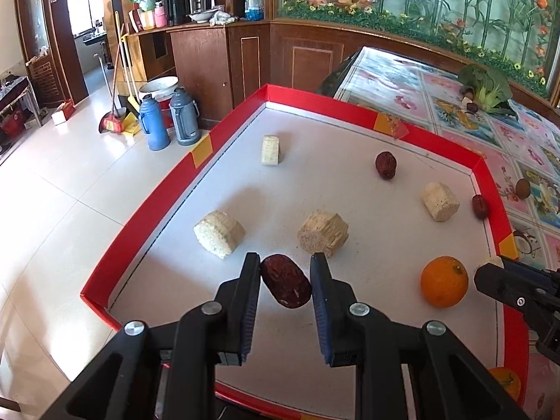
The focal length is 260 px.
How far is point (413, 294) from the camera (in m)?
0.14
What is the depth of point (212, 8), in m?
1.17
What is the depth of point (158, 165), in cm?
139.9
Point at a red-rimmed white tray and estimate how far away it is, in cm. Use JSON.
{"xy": [155, 272], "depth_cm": 13.7}
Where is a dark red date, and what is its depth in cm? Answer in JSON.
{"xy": [285, 280], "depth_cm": 10.9}
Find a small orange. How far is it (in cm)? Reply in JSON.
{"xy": [444, 278], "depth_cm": 12.0}
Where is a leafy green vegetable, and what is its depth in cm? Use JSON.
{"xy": [490, 85], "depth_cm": 35.4}
